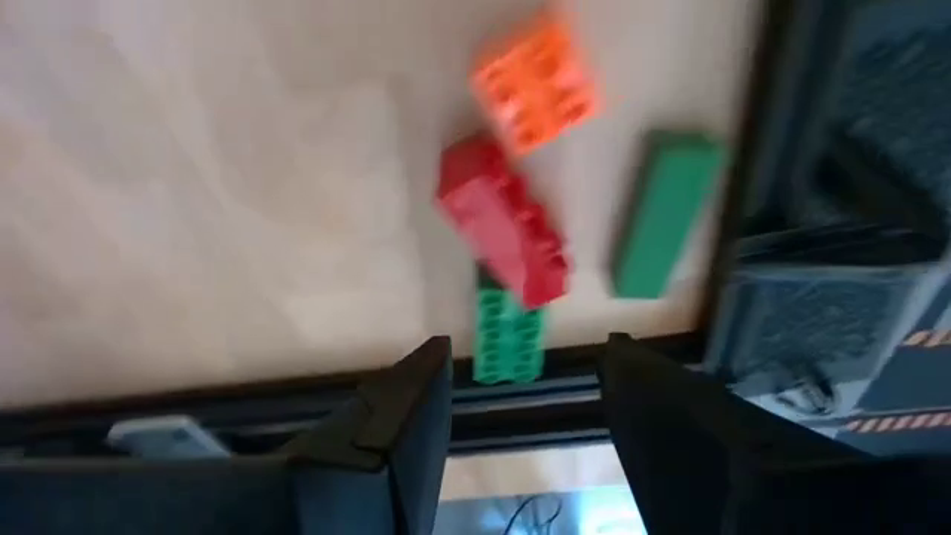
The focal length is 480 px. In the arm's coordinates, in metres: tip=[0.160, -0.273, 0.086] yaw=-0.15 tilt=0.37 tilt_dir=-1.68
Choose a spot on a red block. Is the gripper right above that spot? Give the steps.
Red block: pixel (502, 237)
Spot straight below the gripper: (504, 186)
Offset right in the image ≈ 0.000 m
Offset up in the image ≈ -0.018 m
Image right, in the arm's axes = (cos(yaw), sin(yaw)) = (cos(-0.15), sin(-0.15)) = (0.989, -0.149)
Image up, in the arm's axes = (-sin(yaw), cos(yaw)) = (0.149, 0.989)
Move = offset right × image right + offset up × image up = 0.000 × (0.989, -0.149) + (-0.018) × (0.149, 0.989) = (-0.003, -0.018) m
New position = tip + move = (0.160, -0.273) + (-0.003, -0.018) = (0.157, -0.291) m
Length of the move = √((-0.003)² + (-0.018)²) = 0.018 m
Lined up (within 0.02 m)? 0.018 < 0.02, so yes
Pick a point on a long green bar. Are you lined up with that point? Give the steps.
Long green bar: pixel (660, 213)
Spot straight below the gripper: (504, 186)
Offset right in the image ≈ 0.061 m
Offset up in the image ≈ -0.019 m
Image right, in the arm's axes = (cos(yaw), sin(yaw)) = (cos(-0.15), sin(-0.15)) = (0.989, -0.149)
Image up, in the arm's axes = (-sin(yaw), cos(yaw)) = (0.149, 0.989)
Move = offset right × image right + offset up × image up = 0.061 × (0.989, -0.149) + (-0.019) × (0.149, 0.989) = (0.057, -0.028) m
New position = tip + move = (0.160, -0.273) + (0.057, -0.028) = (0.217, -0.301) m
Length of the move = √(0.057² + (-0.028)²) = 0.064 m
Lined up (within 0.02 m)? 0.064 ≥ 0.02, so no
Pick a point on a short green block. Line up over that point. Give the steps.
Short green block: pixel (507, 333)
Spot straight below the gripper: (504, 186)
Offset right in the image ≈ 0.006 m
Offset up in the image ≈ -0.084 m
Image right, in the arm's axes = (cos(yaw), sin(yaw)) = (cos(-0.15), sin(-0.15)) = (0.989, -0.149)
Image up, in the arm's axes = (-sin(yaw), cos(yaw)) = (0.149, 0.989)
Move = offset right × image right + offset up × image up = 0.006 × (0.989, -0.149) + (-0.084) × (0.149, 0.989) = (-0.007, -0.084) m
New position = tip + move = (0.160, -0.273) + (-0.007, -0.084) = (0.153, -0.357) m
Length of the move = √((-0.007)² + (-0.084)²) = 0.084 m
Lined up to begin with (within 0.02 m)? 0.084 ≥ 0.02, so no
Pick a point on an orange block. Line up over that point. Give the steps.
Orange block: pixel (537, 85)
Spot straight below the gripper: (504, 186)
Offset right in the image ≈ 0.008 m
Offset up in the image ≈ 0.032 m
Image right, in the arm's axes = (cos(yaw), sin(yaw)) = (cos(-0.15), sin(-0.15)) = (0.989, -0.149)
Image up, in the arm's axes = (-sin(yaw), cos(yaw)) = (0.149, 0.989)
Move = offset right × image right + offset up × image up = 0.008 × (0.989, -0.149) + 0.032 × (0.149, 0.989) = (0.013, 0.030) m
New position = tip + move = (0.160, -0.273) + (0.013, 0.030) = (0.173, -0.243) m
Length of the move = √(0.013² + 0.030²) = 0.033 m
Lined up to begin with (within 0.02 m)? 0.033 ≥ 0.02, so no
